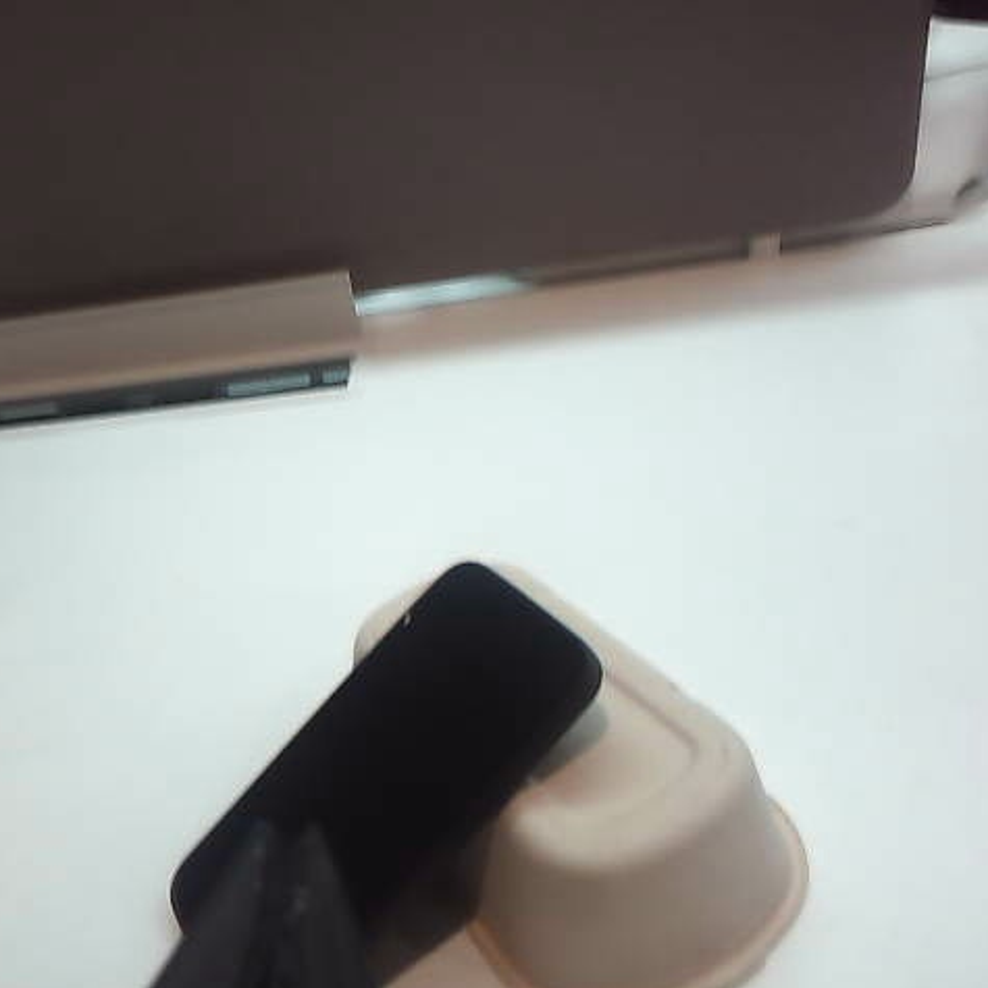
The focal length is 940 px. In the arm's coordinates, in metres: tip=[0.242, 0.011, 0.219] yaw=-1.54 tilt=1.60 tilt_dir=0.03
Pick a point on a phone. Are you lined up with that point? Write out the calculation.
Phone: pixel (446, 716)
Spot straight below the gripper: below the image
Offset right in the image ≈ 0.004 m
Offset up in the image ≈ 0.166 m
Image right, in the arm's axes = (cos(yaw), sin(yaw)) = (cos(-1.54), sin(-1.54)) = (0.031, -1.000)
Image up, in the arm's axes = (-sin(yaw), cos(yaw)) = (1.000, 0.031)
Move = offset right × image right + offset up × image up = 0.004 × (0.031, -1.000) + 0.166 × (1.000, 0.031) = (0.166, 0.001) m
Target = tip + move = (0.242, 0.011) + (0.166, 0.001) = (0.408, 0.012) m
Distance to move = √(0.166² + 0.001²) = 0.166 m
Lined up (within 0.02 m)? 0.166 ≥ 0.02, so no
